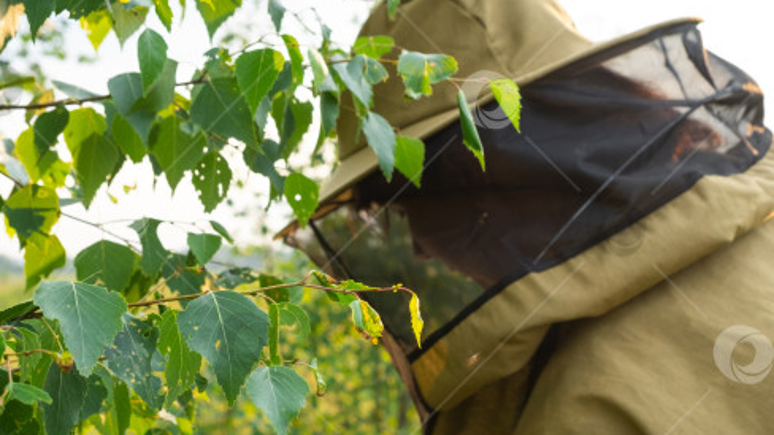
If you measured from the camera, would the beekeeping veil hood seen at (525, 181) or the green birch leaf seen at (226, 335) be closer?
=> The green birch leaf.
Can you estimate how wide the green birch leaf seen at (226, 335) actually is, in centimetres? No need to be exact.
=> About 4 centimetres.
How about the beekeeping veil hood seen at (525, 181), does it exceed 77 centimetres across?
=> No.
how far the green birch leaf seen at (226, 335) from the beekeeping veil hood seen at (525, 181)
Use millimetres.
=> About 475 millimetres.
